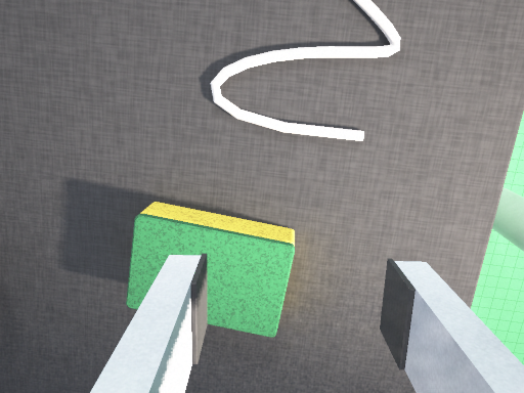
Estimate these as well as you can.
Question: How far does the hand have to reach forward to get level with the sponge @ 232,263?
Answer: 11.0 cm

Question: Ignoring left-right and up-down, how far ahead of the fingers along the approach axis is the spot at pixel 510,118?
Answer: 12.8 cm

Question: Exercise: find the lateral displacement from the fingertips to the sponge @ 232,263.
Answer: left by 2.6 cm

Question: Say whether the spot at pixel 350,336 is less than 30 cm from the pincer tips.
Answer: yes

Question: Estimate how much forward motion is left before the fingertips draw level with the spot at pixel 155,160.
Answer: 14.4 cm

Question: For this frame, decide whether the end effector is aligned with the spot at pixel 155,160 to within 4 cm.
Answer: no

